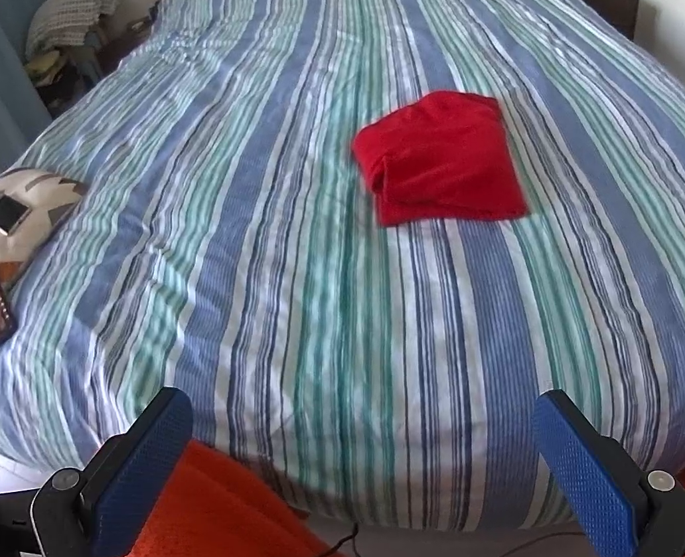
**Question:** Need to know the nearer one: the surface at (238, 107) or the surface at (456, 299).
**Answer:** the surface at (456, 299)

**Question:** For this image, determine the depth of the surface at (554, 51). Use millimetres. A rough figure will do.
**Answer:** 704 mm

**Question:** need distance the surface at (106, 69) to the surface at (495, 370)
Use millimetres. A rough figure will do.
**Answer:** 2221 mm

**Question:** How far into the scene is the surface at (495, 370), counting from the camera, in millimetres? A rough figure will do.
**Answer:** 350 mm

